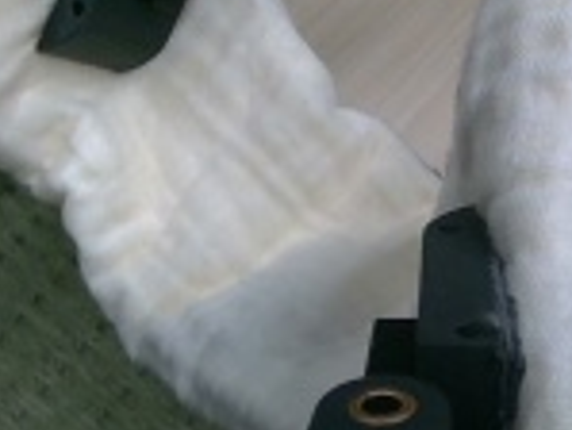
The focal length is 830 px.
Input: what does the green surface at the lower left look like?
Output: it's a muted green with small dark specks scattered over it.
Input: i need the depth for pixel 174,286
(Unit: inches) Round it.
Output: From where the picture was taken, pixel 174,286 is about 7 inches away.
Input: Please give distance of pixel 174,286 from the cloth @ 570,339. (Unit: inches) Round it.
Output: The actual distance between pixel 174,286 and the cloth @ 570,339 is close to 4 inches.
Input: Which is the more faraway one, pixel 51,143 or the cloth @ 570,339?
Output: Between pixel 51,143 and the cloth @ 570,339, the object deeper in the scene is pixel 51,143.
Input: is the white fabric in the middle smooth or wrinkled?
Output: wrinkled and bunched up
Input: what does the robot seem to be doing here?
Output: handling some white fabric
